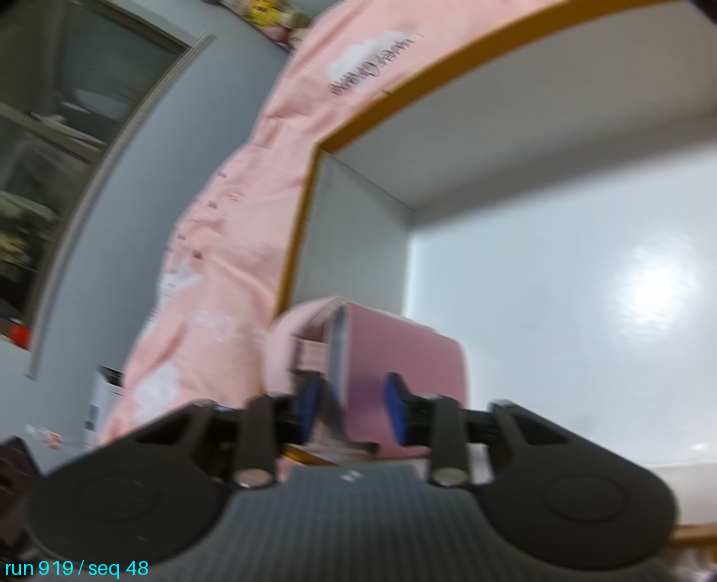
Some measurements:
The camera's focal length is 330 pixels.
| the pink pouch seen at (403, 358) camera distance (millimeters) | 166 |
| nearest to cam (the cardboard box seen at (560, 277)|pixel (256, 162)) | cardboard box seen at (560, 277) |
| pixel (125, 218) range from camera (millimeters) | 1154 |
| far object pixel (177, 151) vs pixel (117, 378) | pixel (177, 151) |
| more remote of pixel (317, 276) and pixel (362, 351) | pixel (317, 276) |
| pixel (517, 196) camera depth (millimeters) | 218 |
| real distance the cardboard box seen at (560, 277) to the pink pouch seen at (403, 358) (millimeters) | 115 |
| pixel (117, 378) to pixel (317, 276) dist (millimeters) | 743 |
